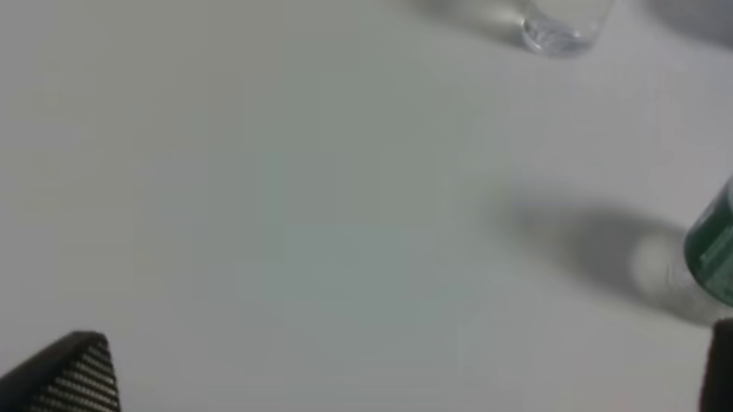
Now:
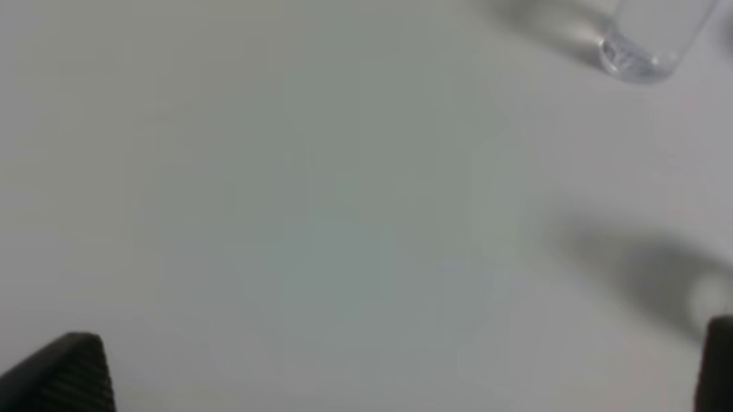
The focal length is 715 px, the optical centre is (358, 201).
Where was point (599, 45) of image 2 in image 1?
[520, 25]
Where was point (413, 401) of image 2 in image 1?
[374, 404]
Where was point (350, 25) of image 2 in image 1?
[273, 33]
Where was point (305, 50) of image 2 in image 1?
[231, 63]
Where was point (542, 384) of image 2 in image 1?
[499, 368]
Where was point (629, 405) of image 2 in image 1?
[586, 377]
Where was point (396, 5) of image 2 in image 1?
[317, 7]
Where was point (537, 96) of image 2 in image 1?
[466, 82]
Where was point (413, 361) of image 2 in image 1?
[370, 363]
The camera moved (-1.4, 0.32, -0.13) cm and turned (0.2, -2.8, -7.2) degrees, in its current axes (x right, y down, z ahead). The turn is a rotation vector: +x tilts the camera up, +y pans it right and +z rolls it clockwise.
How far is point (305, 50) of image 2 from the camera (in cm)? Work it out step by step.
Match in image 1: (231, 63)
Lens distortion: small
Without the rotation = (231, 63) rotated by (-0.2, 2.8, 7.2) degrees = (285, 54)
Disparity in x = 285 - 305 = -20 px
Pixels from centre = 285 - 358 = -73 px
Depth = (focal length * move right - pixels from centre * move ahead) / disparity = (715 * (-1.4) - (-73) * (-0.13)) / (-20) = (-1001 - 9.49) / (-20) = -1010.49 / (-20) = 50.5 cm
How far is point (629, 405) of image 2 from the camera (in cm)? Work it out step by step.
Match in image 1: (586, 377)
Lens distortion: small
Without the rotation = (586, 377) rotated by (-0.2, 2.8, 7.2) degrees = (601, 412)
Disparity in x = 601 - 629 = -28 px
Pixels from centre = 601 - 358 = 243 px
Depth = (focal length * move right - pixels from centre * move ahead) / disparity = (715 * (-1.4) - 243 * (-0.13)) / (-28) = (-1001 - (-31.59)) / (-28) = -969.41 / (-28) = 34.6 cm
